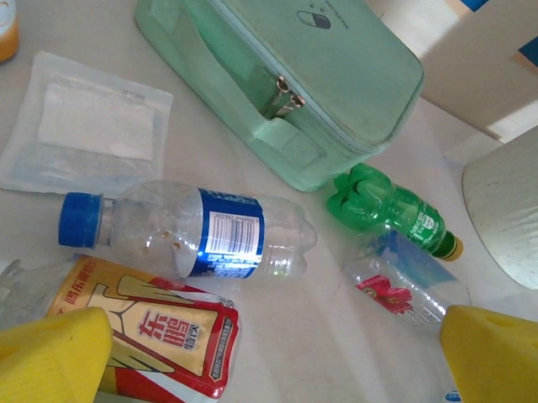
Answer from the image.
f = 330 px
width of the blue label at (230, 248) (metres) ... 0.039
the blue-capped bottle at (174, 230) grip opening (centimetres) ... 5.4
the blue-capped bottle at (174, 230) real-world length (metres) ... 0.149
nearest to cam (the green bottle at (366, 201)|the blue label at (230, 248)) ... blue label
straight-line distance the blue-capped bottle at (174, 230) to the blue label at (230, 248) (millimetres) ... 35
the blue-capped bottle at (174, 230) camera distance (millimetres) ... 182
